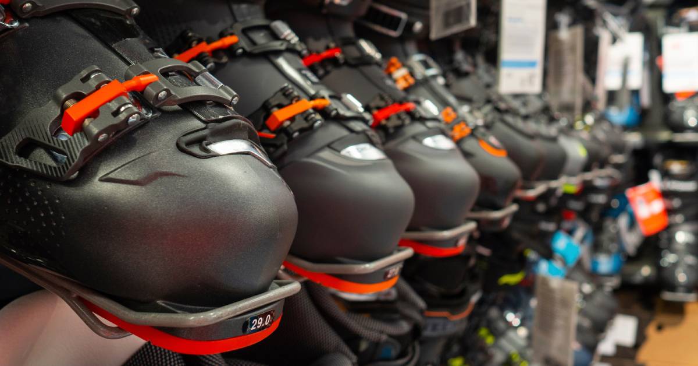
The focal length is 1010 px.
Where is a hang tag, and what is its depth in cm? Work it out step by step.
Position in the image: (566, 70)
Opposite edges: (565, 114), (566, 28)
Span in the image = sqrt((566 - 565)^2 + (114 - 28)^2) = 86 px
True span ≈ 14.6 cm
Distance = focal length * true span / span in the image = 1010 * 14.6 / 86 = 171.5 cm
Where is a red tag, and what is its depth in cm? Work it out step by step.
Position in the image: (648, 208)
Opposite edges: (639, 185), (656, 232)
Span in the image = sqrt((656 - 639)^2 + (232 - 185)^2) = 50 px
True span ≈ 11.1 cm
Distance = focal length * true span / span in the image = 1010 * 11.1 / 50 = 224.2 cm
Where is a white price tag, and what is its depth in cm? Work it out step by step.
Position in the image: (602, 68)
Opposite edges: (599, 109), (604, 28)
Span in the image = sqrt((604 - 599)^2 + (109 - 28)^2) = 81 px
True span ≈ 14.8 cm
Distance = focal length * true span / span in the image = 1010 * 14.8 / 81 = 184.5 cm
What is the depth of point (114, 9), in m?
0.922
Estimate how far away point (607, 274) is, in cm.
237.6
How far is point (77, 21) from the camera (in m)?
0.910
